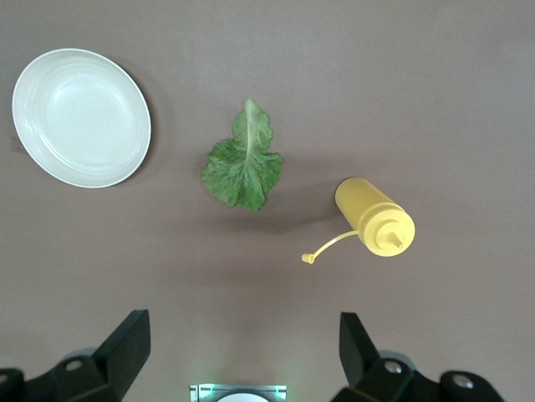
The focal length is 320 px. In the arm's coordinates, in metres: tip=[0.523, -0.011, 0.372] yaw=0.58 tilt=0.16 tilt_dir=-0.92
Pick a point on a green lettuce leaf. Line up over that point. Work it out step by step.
Green lettuce leaf: at (240, 173)
Going straight down, the gripper lands at: (257, 177)
Error right in the image ≈ -0.027 m
Error up in the image ≈ 0.008 m
Image right, in the arm's axes = (cos(yaw), sin(yaw)) = (cos(0.58), sin(0.58)) = (0.836, 0.548)
Image up, in the arm's axes = (-sin(yaw), cos(yaw)) = (-0.548, 0.836)
Move = error right × image right + error up × image up = -0.027 × (0.836, 0.548) + 0.008 × (-0.548, 0.836) = (-0.027, -0.008) m
Goal = tip + move = (0.523, -0.011) + (-0.027, -0.008) = (0.496, -0.019) m
Length of the move = √((-0.027)² + (-0.008)²) = 0.028 m
Lined up before the move (within 0.02 m)? 0.028 ≥ 0.02, so no
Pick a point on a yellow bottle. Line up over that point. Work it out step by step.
Yellow bottle: at (383, 226)
Going straight down, the gripper lands at: (257, 177)
Error right in the image ≈ 0.146 m
Error up in the image ≈ -0.027 m
Image right, in the arm's axes = (cos(yaw), sin(yaw)) = (cos(0.58), sin(0.58)) = (0.836, 0.548)
Image up, in the arm's axes = (-sin(yaw), cos(yaw)) = (-0.548, 0.836)
Move = error right × image right + error up × image up = 0.146 × (0.836, 0.548) + (-0.027) × (-0.548, 0.836) = (0.137, 0.057) m
Goal = tip + move = (0.523, -0.011) + (0.137, 0.057) = (0.660, 0.046) m
Length of the move = √(0.137² + 0.057²) = 0.148 m
Lined up before the move (within 0.02 m)? 0.148 ≥ 0.02, so no
